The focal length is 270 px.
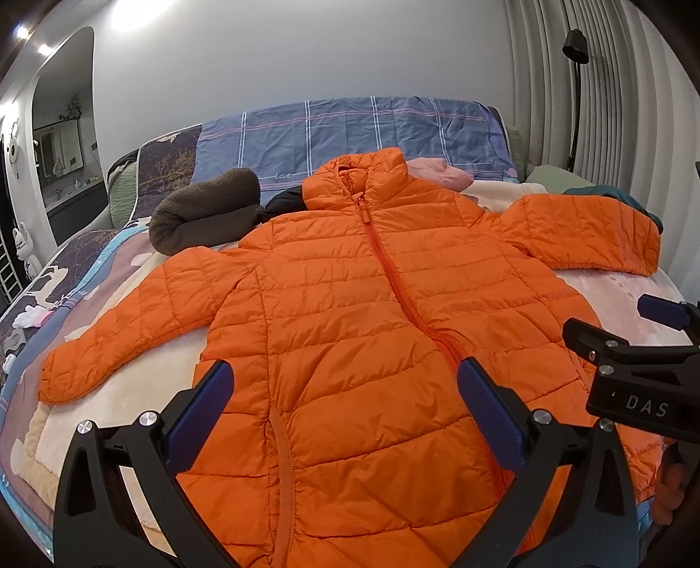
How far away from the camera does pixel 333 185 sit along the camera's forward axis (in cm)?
48.3

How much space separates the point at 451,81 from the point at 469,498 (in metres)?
1.635

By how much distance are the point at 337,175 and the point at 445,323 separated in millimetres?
394

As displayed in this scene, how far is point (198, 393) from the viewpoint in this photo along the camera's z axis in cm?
7.8

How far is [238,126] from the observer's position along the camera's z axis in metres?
1.056

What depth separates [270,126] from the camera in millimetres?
1061

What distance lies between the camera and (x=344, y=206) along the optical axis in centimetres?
46.0

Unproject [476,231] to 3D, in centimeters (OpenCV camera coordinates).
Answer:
(20.5, -8.2, 39.4)

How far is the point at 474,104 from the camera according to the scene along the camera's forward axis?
1.049m

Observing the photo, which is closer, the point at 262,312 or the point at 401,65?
the point at 262,312

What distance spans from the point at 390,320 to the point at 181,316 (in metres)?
0.229

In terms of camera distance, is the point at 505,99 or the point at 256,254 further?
the point at 505,99

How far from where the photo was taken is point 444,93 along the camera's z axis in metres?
1.122

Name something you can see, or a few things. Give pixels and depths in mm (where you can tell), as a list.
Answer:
- blue plaid pillows [359,131]: 1067 mm
- orange quilted puffer jacket [351,313]: 248 mm
- floor lamp [575,88]
- brown fleece roll [205,214]: 501 mm

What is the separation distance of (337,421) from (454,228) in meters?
0.362

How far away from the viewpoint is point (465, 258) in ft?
1.101

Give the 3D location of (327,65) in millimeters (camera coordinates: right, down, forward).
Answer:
(-112, -1092, 1029)

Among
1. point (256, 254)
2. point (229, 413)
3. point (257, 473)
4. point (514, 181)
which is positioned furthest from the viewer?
point (514, 181)
